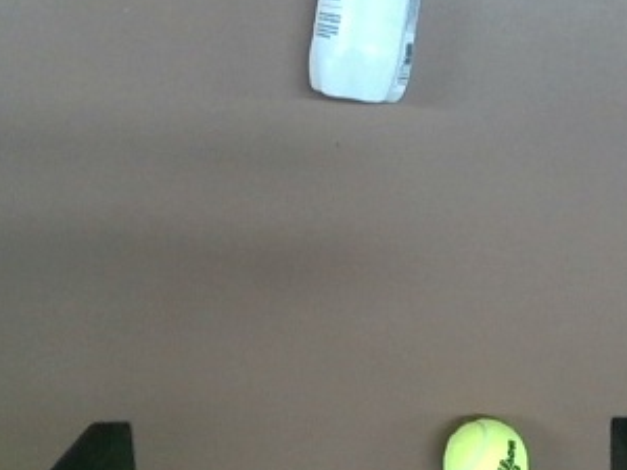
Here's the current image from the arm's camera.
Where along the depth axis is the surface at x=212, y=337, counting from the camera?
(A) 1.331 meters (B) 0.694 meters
(B) 0.694 meters

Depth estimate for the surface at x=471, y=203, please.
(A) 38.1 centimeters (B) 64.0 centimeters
(B) 64.0 centimeters

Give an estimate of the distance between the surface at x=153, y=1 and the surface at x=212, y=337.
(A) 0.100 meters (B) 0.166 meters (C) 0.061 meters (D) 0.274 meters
(D) 0.274 meters

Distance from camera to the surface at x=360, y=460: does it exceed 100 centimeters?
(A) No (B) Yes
(A) No

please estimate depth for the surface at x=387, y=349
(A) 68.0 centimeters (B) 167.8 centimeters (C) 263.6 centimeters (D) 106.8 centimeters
(A) 68.0 centimeters

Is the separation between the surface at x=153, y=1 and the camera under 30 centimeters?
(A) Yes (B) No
(B) No

